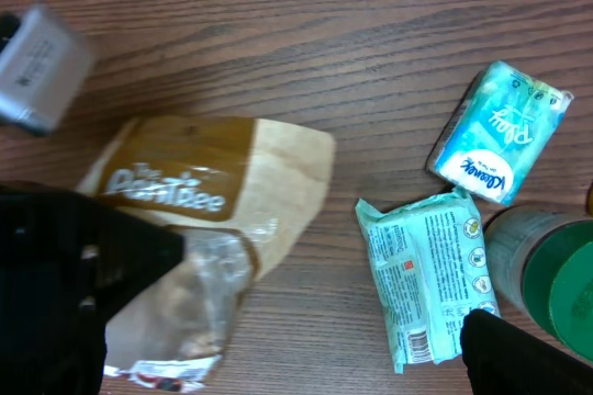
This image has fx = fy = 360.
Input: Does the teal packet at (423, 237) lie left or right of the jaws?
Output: right
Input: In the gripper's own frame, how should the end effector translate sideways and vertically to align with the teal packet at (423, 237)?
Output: 81 millimeters to the right and 44 millimeters down
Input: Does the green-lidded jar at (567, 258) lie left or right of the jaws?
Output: right
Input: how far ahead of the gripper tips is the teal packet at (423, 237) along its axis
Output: ~119 millimeters
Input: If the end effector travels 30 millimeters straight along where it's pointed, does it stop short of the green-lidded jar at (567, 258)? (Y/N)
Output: Y
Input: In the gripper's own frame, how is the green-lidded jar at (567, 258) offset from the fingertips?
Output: 127 millimeters to the right, 23 millimeters down and 65 millimeters forward
